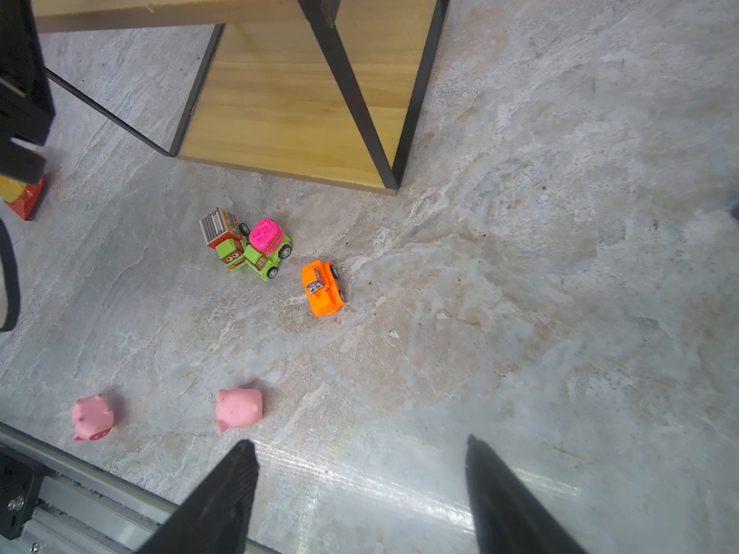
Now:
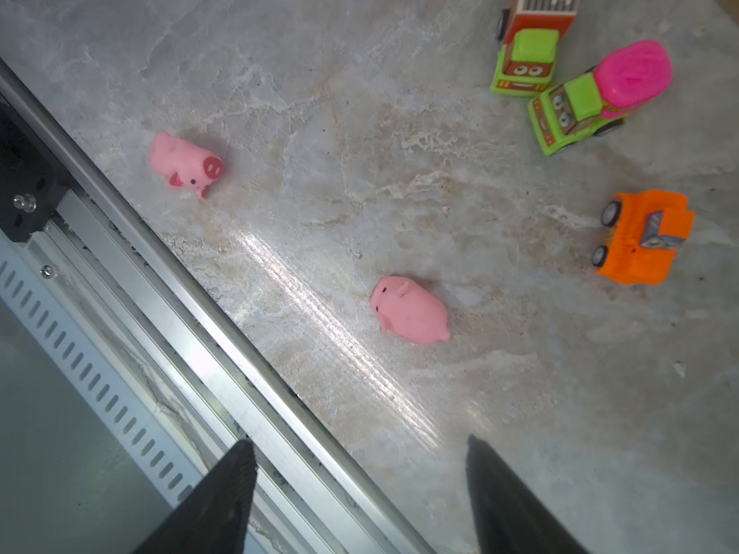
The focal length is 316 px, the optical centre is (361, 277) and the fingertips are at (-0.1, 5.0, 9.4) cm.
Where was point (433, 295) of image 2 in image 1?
[252, 389]
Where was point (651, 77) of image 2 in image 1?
[267, 231]
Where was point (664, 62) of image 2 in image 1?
[268, 223]
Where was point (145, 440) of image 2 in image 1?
out of view
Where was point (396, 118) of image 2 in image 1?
[200, 311]
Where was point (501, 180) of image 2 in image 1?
[259, 304]
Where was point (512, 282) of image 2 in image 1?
[291, 351]
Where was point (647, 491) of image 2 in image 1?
[432, 421]
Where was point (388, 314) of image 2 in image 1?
[221, 418]
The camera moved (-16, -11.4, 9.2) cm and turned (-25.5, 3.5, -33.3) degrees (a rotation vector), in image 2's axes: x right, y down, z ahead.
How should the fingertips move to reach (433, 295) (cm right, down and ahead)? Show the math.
In image 1: (252, 389)
Lens distortion: small
Without the rotation = (252, 389) rotated by (25.5, -3.5, 33.3) degrees = (228, 168)
Shift in x = 228 - 433 = -205 px
Pixels from centre = 228 - 361 = -133 px
Depth = (focal length * move right - pixels from centre * move ahead) / shift = (316 * (-16) - (-133) * 9.2) / (-205) = (-5056 - (-1223.6)) / (-205) = -3832.4 / (-205) = 18.7 cm
Right of the camera = (x - centre x) * depth / focal length = (433 - 361) * 18.7 / 316 = 4.3 cm
Down from the camera = (y - centre y) * depth / focal length = (295 - 277) * 18.7 / 316 = 1.1 cm
Offset = (right, down, depth) - fingertips = (4.3, 1.1, 18.7) - (-0.1, 5.0, 9.4) = (4.4, -3.9, 9.3) cm
Is that point where the fingertips would close? no
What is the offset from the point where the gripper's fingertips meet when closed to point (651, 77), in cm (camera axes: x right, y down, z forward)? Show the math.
In image 1: (267, 231)
Lens distortion: small
Without the rotation = (267, 231) rotated by (25.5, -3.5, 33.3) degrees = (320, 4)
Shift in x = 320 - 651 = -331 px
Pixels from centre = 320 - 361 = -41 px
Depth = (focal length * move right - pixels from centre * move ahead) / shift = (316 * (-16) - (-41) * 9.2) / (-331) = (-5056 - (-377.2)) / (-331) = -4678.8 / (-331) = 14.1 cm
Right of the camera: about 13.0 cm
Down from the camera: about -8.4 cm
Offset = (right, down, depth) - fingertips = (13.0, -8.4, 14.1) - (-0.1, 5.0, 9.4) = (13.1, -13.4, 4.7) cm
Is that point where the fingertips would close? no
